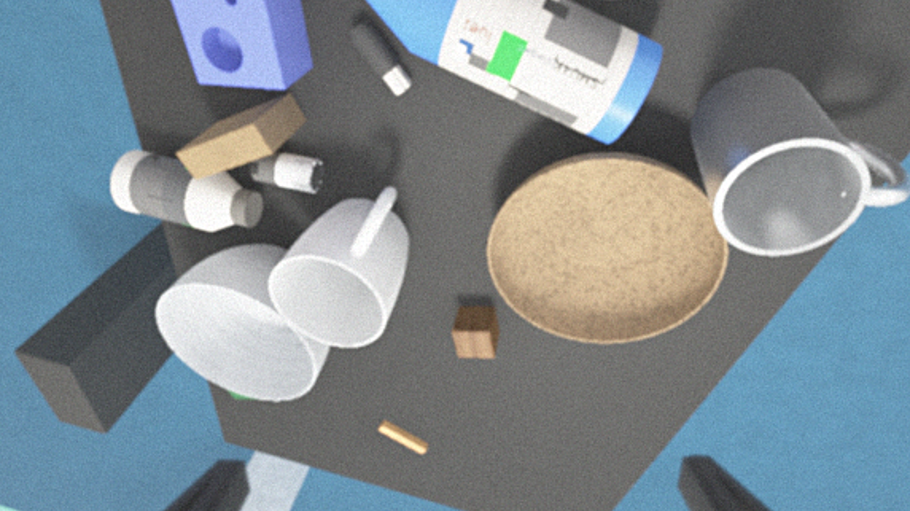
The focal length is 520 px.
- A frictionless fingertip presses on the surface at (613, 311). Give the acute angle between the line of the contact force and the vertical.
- Roughly 44 deg.
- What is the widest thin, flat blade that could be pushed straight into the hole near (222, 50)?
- Roughly 28 millimeters.
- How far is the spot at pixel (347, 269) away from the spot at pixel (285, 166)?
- Roughly 113 millimeters.
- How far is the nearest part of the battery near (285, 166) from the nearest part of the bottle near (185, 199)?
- Roughly 12 millimeters.
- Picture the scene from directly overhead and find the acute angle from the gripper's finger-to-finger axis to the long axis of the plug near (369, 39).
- Roughly 53 deg.
